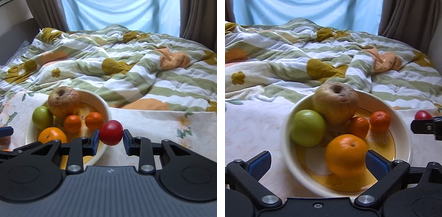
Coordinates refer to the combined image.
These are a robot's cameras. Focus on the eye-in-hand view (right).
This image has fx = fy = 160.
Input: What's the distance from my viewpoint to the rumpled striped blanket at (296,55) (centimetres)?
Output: Roughly 69.3 centimetres from the viewpoint.
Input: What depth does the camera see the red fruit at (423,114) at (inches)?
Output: That's 7.4 inches.
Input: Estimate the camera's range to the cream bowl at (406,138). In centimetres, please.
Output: 22.7 centimetres from the camera.
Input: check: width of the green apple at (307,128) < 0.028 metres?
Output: no
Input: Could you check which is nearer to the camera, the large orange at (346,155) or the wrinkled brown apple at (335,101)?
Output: Should be the large orange.
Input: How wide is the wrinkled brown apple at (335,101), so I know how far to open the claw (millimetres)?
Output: Around 68 millimetres across.
